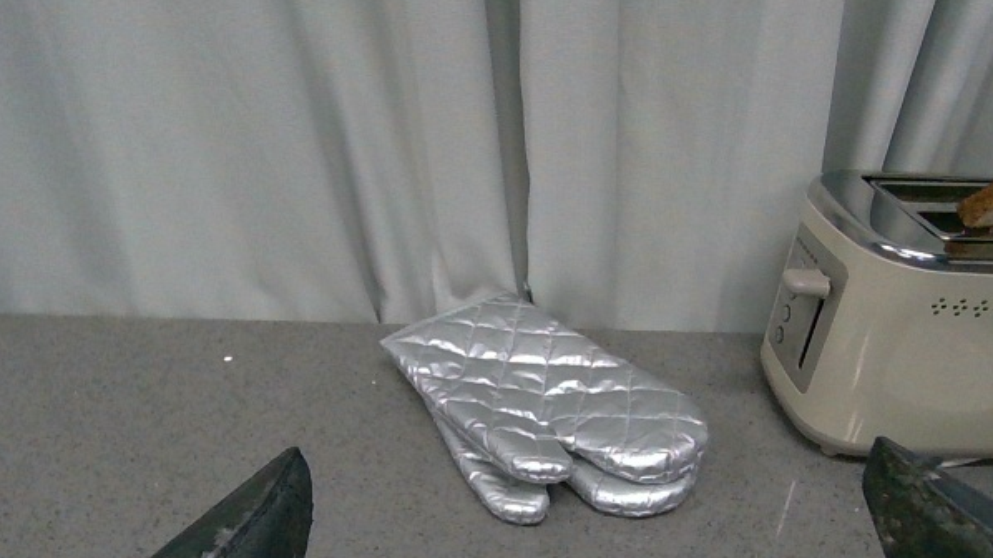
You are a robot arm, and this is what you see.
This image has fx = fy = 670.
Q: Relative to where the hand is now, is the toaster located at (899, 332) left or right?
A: I'd say right.
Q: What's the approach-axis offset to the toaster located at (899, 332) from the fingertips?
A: Around 309 mm forward.
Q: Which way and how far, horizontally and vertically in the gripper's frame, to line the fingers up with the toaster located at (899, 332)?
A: Go 248 mm right and 150 mm down.
